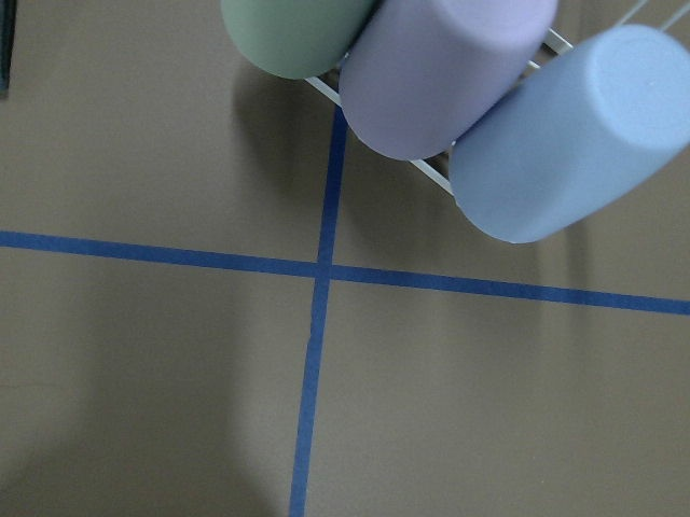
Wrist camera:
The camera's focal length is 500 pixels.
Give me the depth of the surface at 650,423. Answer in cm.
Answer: ~34.5 cm
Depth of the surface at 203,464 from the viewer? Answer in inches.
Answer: ~12.6 in
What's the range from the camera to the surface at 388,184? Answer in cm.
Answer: ~33.8 cm
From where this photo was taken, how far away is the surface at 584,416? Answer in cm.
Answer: ~34.1 cm
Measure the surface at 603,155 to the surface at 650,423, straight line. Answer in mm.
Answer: ~244 mm
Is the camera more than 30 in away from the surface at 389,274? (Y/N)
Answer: N
